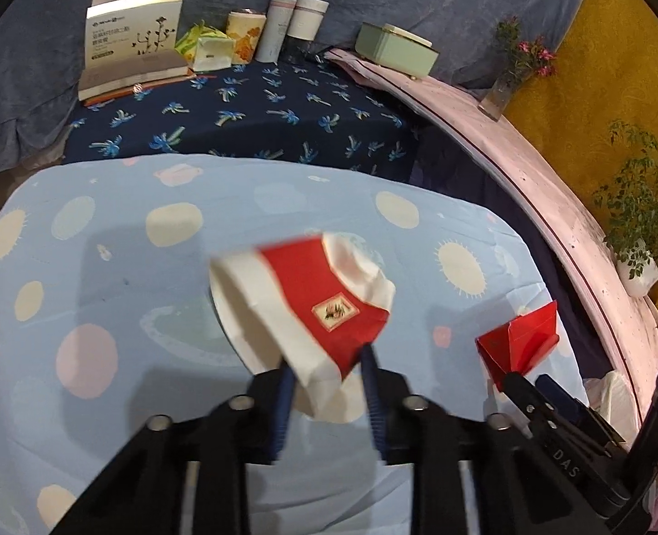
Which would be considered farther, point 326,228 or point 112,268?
point 326,228

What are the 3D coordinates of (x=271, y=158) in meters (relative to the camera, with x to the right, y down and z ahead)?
(-0.089, -0.171, 0.411)

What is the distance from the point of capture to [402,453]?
2.48 inches

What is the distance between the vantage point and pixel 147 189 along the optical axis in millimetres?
193

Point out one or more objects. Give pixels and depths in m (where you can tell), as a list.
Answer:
- small square label (336, 312): 0.129 m
- white open carton (131, 41)
- dark blue palm-print cloth (253, 117): 0.354 m
- pale green box (395, 50): 0.525 m

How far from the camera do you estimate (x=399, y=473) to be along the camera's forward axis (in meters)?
0.13

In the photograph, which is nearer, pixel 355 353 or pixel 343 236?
pixel 355 353

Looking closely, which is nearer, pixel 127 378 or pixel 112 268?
pixel 127 378

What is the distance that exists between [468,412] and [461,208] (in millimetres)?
248

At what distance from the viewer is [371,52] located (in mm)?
552

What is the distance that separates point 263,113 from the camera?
370 mm

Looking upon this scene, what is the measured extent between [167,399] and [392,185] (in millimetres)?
279

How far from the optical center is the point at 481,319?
0.22 metres

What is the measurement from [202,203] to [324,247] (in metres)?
0.11

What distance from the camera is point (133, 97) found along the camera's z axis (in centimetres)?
30.9

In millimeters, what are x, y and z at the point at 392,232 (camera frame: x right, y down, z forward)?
(56, -31, 241)

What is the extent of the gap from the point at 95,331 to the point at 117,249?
61 mm

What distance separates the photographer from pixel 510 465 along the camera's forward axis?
0.04 m
